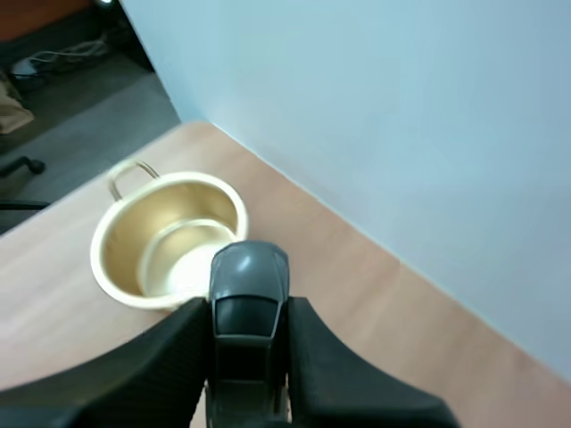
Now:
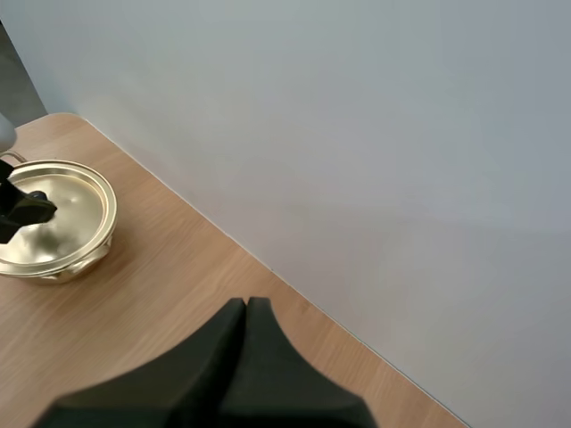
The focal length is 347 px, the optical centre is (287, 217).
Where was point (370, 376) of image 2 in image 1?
out of view
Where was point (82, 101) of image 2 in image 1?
[211, 102]
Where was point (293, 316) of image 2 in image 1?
[504, 378]
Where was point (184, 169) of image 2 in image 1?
[326, 164]
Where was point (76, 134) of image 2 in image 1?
[207, 140]
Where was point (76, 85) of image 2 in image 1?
[204, 84]
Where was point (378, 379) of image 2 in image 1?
out of view
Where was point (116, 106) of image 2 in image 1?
[244, 97]
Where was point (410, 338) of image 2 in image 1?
out of view
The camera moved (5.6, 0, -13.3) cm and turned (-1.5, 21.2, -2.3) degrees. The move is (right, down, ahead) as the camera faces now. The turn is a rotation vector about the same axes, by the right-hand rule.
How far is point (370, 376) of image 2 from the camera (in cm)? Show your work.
Match in image 1: out of view, so can't triangulate
Depth by eye ≈ 46.9 cm
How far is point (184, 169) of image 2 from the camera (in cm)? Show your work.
Match in image 1: (326, 164)
Lens distortion: small
With the camera's turn undone = (326, 164) rotated by (1.5, -21.2, 2.3) degrees = (198, 152)
Disparity in y = 152 - 169 = -17 px
Pixels from centre = 152 - 217 = -65 px
Depth = (focal length · move down - pixels from centre · move ahead) / disparity = (347 · 0 - (-65) · (-13.3)) / (-17) = (0 - 864.5) / (-17) = -864.5 / (-17) = 50.9 cm
